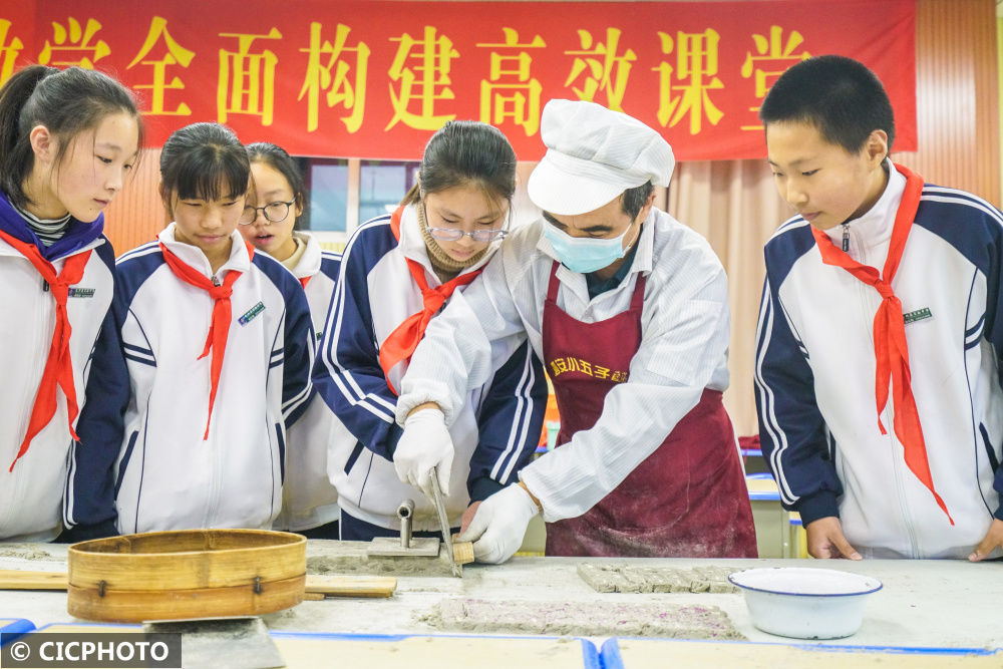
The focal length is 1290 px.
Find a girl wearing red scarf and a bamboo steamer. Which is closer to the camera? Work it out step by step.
Girl wearing red scarf: pixel (395, 326), depth ≈ 249.2 cm
Bamboo steamer: pixel (187, 574), depth ≈ 173.6 cm
Compare the depths: 173.6 < 249.2
Closer to the camera: bamboo steamer
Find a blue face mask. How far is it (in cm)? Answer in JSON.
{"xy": [585, 250], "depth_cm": 232.0}
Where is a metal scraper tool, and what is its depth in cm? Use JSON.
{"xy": [444, 525], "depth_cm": 211.8}
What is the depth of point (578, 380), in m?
2.490
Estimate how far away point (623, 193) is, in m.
2.300
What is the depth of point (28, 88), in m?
2.384
